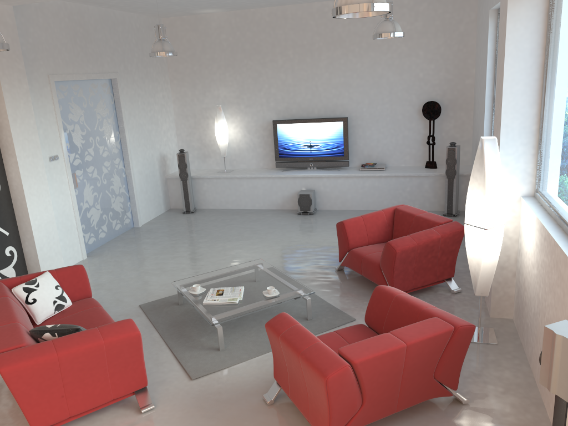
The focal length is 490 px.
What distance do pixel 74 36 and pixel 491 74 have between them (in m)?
5.74

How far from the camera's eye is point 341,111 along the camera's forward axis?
878cm

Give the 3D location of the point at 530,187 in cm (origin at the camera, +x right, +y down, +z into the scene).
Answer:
(216, -23, 430)

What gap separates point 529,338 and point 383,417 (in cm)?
156

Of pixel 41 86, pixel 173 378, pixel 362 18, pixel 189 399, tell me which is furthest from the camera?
pixel 362 18

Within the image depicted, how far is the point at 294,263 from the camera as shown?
21.0ft

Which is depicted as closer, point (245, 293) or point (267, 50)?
point (245, 293)

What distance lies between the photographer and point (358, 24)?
8299 mm

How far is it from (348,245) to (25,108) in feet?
13.4

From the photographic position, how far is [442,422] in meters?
3.39

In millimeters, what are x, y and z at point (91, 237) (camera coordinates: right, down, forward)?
(-2884, 361, 7361)

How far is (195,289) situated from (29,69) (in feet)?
11.6

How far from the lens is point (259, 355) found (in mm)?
4337

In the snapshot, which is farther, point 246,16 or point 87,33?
point 246,16

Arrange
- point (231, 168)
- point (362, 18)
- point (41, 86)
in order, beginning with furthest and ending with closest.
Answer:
point (231, 168) → point (362, 18) → point (41, 86)

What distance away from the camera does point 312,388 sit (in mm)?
3082

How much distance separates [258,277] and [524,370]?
265cm

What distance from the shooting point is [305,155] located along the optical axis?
8.92 m

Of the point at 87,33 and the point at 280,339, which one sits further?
the point at 87,33

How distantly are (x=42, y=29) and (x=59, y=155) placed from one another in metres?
1.59

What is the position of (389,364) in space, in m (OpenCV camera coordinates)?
(0.65, 0.93, 3.02)

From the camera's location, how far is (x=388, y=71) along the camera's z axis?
838 centimetres

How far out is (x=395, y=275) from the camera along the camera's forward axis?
4971 millimetres
